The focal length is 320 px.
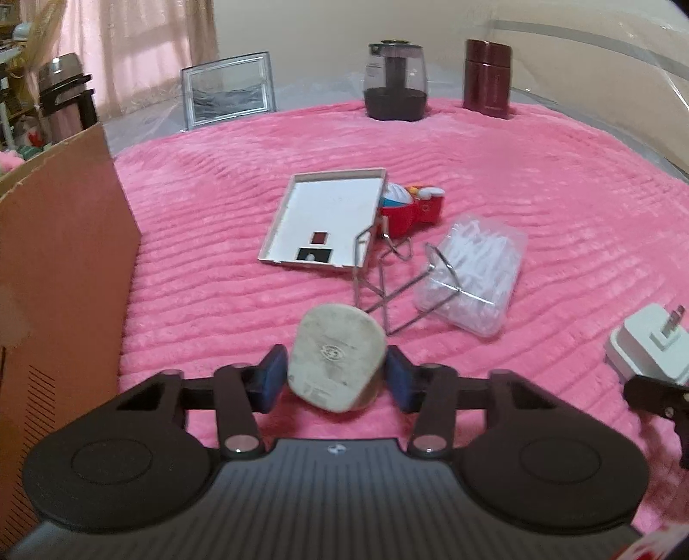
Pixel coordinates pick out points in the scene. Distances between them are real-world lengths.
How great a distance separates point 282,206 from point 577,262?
259 millimetres

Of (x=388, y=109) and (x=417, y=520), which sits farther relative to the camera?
(x=388, y=109)

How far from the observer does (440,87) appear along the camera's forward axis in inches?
37.17

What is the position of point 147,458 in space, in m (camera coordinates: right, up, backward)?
(-0.038, -0.037, -0.048)

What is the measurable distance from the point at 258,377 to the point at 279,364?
0.068 feet

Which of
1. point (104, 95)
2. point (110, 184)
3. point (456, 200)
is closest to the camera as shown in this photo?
point (110, 184)

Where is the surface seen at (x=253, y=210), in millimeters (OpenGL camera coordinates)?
(-82, 61, -302)

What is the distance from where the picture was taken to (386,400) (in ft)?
0.50

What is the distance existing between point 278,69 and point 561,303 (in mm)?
1300

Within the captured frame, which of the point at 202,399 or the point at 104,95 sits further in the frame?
the point at 104,95

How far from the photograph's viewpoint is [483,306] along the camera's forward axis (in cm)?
17.2

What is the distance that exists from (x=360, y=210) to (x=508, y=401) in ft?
0.62

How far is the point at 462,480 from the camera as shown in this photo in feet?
0.16

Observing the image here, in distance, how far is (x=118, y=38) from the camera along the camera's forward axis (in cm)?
121.8

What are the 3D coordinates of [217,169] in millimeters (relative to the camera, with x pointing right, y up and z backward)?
(-156, 135, -382)

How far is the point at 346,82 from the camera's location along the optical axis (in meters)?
0.98

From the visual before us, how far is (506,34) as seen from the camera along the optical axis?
1048mm

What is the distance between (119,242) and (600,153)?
0.78 m

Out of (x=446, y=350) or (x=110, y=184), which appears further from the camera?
(x=110, y=184)

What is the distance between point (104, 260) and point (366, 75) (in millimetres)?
556

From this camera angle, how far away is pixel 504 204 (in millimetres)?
284

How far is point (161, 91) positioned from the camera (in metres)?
1.55

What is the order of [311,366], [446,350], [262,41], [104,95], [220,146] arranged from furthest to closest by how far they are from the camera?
[104,95] → [262,41] → [220,146] → [446,350] → [311,366]
